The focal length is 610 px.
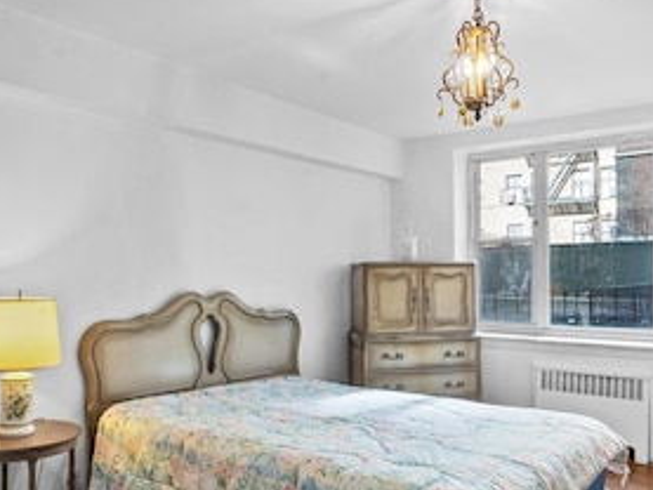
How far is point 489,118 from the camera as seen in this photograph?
4899 mm

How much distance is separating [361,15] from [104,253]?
5.91ft

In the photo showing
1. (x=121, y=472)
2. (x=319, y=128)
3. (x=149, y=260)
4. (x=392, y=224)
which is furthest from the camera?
(x=392, y=224)

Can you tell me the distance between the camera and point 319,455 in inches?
87.7

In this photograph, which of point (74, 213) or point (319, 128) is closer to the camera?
point (74, 213)

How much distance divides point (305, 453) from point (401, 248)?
3121 mm

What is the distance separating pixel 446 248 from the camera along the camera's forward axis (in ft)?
17.3

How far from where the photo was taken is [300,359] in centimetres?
452

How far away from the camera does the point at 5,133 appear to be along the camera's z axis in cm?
295

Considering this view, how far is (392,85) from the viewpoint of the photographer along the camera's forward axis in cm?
391

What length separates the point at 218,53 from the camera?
334 centimetres

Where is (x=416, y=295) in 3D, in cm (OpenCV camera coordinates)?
(69, 41, 467)

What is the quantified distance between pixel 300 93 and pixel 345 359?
2.15 meters

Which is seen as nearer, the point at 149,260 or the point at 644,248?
the point at 149,260

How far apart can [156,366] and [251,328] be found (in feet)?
2.53

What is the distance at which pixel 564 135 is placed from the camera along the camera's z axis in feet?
15.3

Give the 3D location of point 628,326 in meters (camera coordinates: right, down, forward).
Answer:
(2.30, 0.64, 4.62)

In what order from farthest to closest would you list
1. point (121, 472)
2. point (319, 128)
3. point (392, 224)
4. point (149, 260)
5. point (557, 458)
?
point (392, 224) > point (319, 128) > point (149, 260) > point (121, 472) > point (557, 458)

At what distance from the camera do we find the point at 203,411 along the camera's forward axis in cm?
296

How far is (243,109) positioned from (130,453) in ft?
7.19

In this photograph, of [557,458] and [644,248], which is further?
[644,248]

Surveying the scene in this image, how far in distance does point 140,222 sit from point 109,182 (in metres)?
0.28

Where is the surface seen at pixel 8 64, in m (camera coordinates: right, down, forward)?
(-1.41, -0.78, 2.76)
